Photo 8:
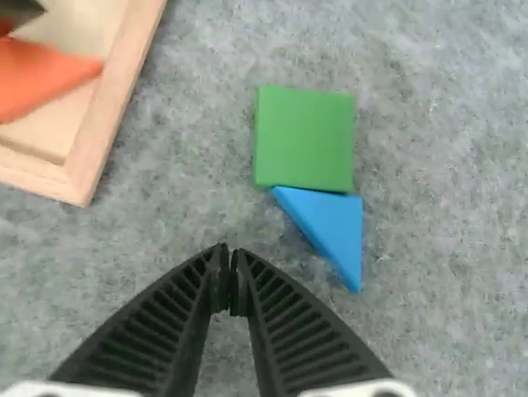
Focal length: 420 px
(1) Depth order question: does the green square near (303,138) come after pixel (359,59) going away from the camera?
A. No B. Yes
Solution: A
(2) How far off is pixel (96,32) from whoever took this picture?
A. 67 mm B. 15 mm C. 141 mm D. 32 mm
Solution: C
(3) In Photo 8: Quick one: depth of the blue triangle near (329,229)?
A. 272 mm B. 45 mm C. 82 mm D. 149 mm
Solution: D
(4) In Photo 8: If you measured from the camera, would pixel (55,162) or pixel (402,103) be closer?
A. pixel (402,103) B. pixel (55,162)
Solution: B
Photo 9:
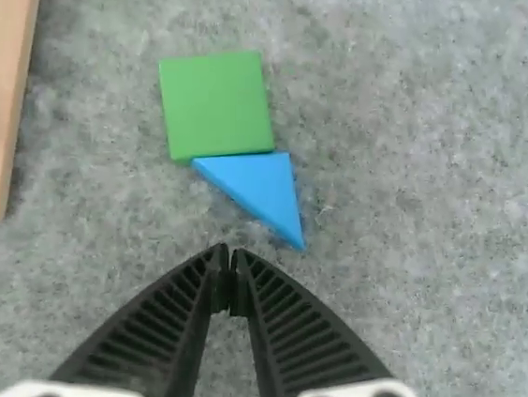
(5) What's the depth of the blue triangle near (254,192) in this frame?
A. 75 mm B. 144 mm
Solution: B
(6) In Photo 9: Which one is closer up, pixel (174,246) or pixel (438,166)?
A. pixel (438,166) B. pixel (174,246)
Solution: B
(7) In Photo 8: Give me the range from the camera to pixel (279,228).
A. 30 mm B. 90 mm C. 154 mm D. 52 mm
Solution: C
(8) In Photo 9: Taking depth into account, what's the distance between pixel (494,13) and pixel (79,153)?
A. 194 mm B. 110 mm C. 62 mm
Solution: A
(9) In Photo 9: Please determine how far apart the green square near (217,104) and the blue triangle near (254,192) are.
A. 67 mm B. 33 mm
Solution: B
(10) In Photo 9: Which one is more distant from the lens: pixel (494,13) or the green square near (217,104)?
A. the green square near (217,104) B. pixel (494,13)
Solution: B
